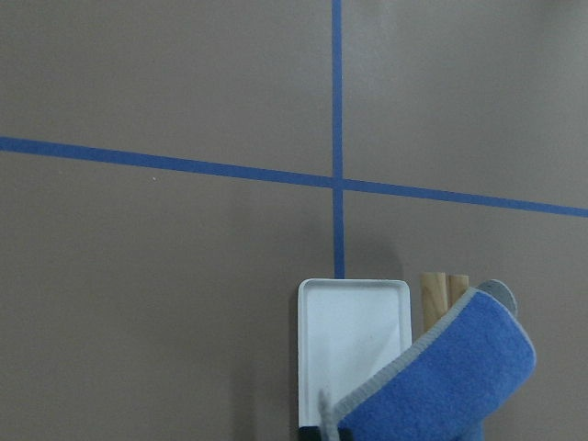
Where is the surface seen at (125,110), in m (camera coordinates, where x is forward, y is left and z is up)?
(0.327, 0.129, 0.086)

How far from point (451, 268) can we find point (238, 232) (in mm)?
217

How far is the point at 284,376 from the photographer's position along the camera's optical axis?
13.46 inches

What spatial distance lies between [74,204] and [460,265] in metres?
0.349

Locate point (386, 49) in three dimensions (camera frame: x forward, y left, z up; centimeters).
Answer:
(43.2, -9.3, 17.6)

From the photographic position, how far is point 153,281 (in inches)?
12.45

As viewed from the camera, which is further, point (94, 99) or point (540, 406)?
point (540, 406)

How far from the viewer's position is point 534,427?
429 millimetres

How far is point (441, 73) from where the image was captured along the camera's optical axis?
455 mm

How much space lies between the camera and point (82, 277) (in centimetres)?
29.9

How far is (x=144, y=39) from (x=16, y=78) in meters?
0.097

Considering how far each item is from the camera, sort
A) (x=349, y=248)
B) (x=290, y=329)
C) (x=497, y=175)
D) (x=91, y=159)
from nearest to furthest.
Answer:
(x=91, y=159) < (x=290, y=329) < (x=349, y=248) < (x=497, y=175)

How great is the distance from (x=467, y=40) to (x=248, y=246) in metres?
0.346

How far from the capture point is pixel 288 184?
36.9cm

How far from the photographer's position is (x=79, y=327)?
0.965 feet

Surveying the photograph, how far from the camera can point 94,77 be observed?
1.058 feet

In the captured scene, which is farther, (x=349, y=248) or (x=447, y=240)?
(x=447, y=240)

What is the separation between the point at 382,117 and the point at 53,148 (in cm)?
28.6

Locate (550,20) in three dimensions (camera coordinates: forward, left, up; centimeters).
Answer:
(53.9, -32.5, 25.7)

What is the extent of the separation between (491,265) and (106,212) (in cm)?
36.8

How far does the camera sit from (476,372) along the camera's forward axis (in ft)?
0.707

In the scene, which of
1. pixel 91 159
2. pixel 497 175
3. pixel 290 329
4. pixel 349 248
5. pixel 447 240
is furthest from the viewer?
pixel 497 175

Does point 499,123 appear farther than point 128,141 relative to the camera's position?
Yes
